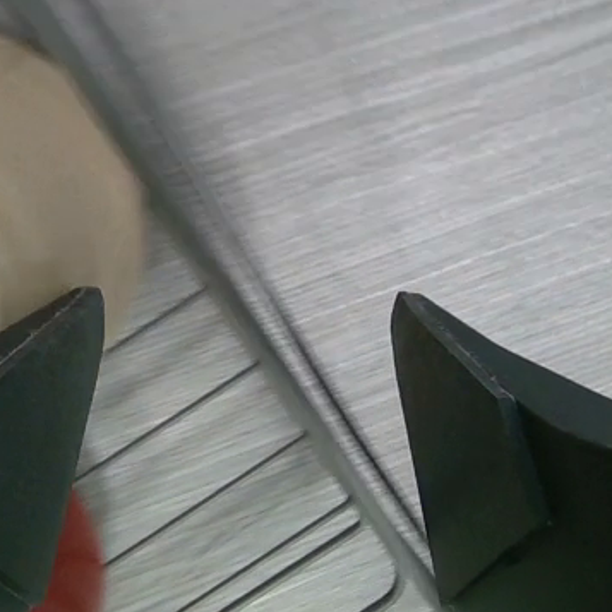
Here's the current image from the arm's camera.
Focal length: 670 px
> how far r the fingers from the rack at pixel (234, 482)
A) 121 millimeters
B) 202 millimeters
A
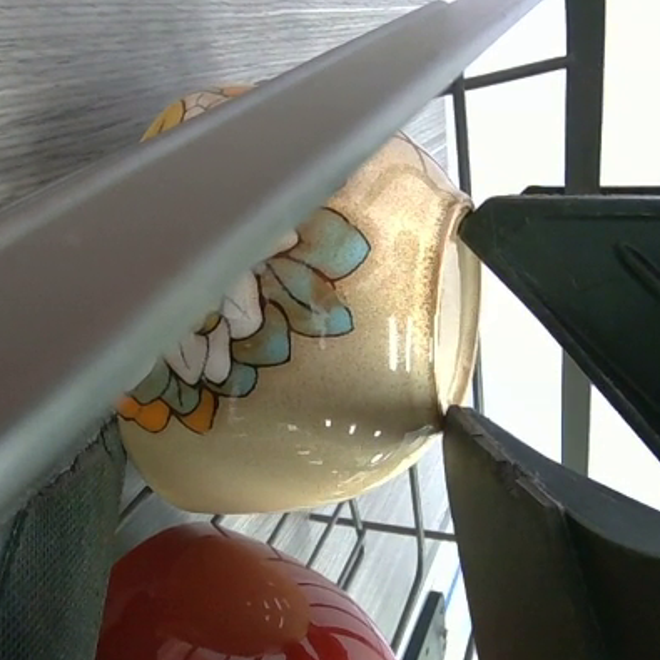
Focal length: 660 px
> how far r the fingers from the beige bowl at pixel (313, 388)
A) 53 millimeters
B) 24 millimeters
B
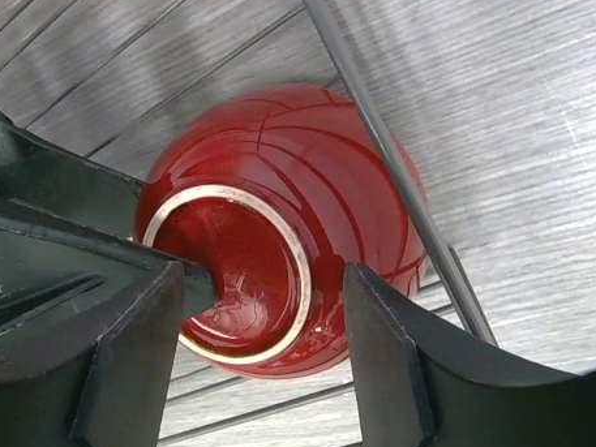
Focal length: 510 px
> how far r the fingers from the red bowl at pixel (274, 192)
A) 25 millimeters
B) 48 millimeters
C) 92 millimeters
A
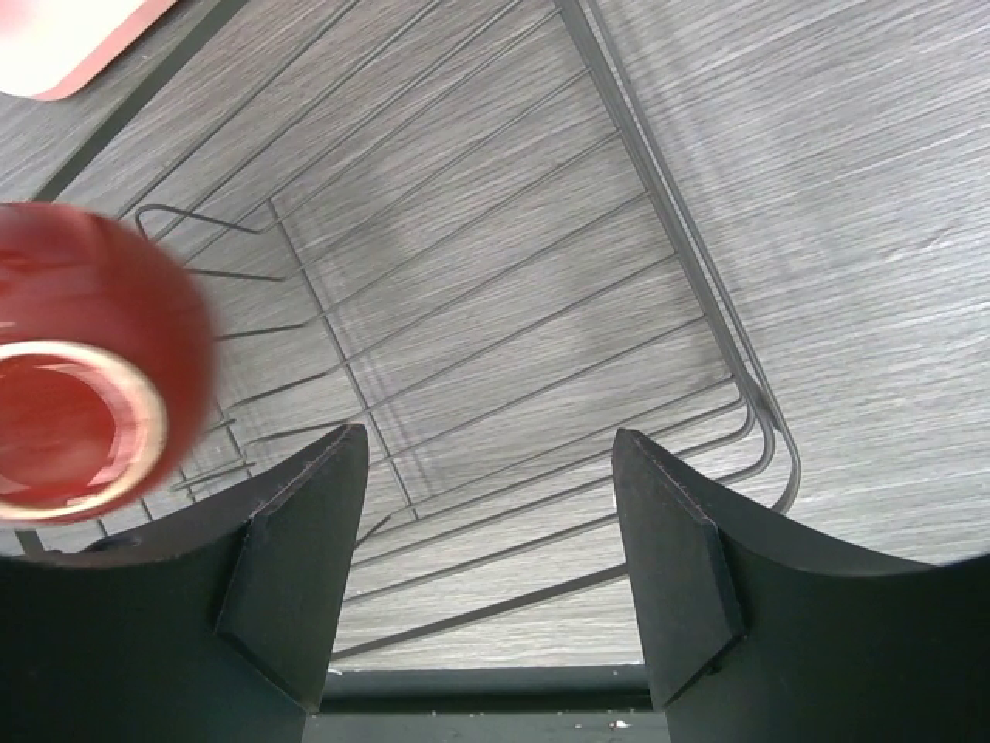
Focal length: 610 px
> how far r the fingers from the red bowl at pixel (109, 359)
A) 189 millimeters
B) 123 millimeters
B
